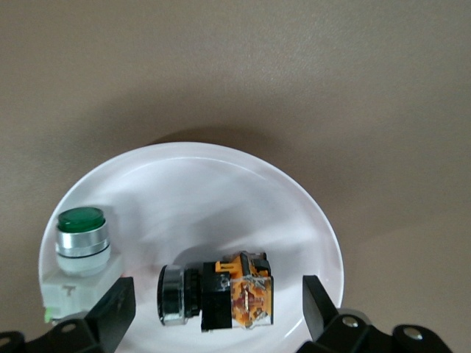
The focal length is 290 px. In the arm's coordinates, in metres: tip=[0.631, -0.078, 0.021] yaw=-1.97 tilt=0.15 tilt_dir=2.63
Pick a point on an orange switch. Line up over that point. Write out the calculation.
Orange switch: at (221, 298)
Going straight down, the gripper lands at: (219, 274)
Gap right in the image ≈ 0.002 m
Gap up in the image ≈ -0.012 m
Image right, in the arm's axes = (cos(yaw), sin(yaw)) = (cos(-1.97), sin(-1.97)) = (-0.389, -0.921)
Image up, in the arm's axes = (-sin(yaw), cos(yaw)) = (0.921, -0.389)
Move = gap right × image right + gap up × image up = 0.002 × (-0.389, -0.921) + (-0.012) × (0.921, -0.389) = (-0.012, 0.003) m
Goal = tip + move = (0.631, -0.078) + (-0.012, 0.003) = (0.619, -0.075) m
Distance to move = √((-0.012)² + 0.003²) = 0.012 m
Lined up before the move (within 0.02 m)? 0.012 < 0.02, so yes
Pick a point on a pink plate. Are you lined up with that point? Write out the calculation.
Pink plate: at (207, 191)
Going straight down, the gripper lands at: (219, 274)
Gap right in the image ≈ -0.008 m
Gap up in the image ≈ 0.047 m
Image right, in the arm's axes = (cos(yaw), sin(yaw)) = (cos(-1.97), sin(-1.97)) = (-0.389, -0.921)
Image up, in the arm's axes = (-sin(yaw), cos(yaw)) = (0.921, -0.389)
Move = gap right × image right + gap up × image up = -0.008 × (-0.389, -0.921) + 0.047 × (0.921, -0.389) = (0.046, -0.011) m
Goal = tip + move = (0.631, -0.078) + (0.046, -0.011) = (0.677, -0.089) m
Distance to move = √(0.046² + (-0.011)²) = 0.047 m
Lined up (within 0.02 m)? 0.047 ≥ 0.02, so no
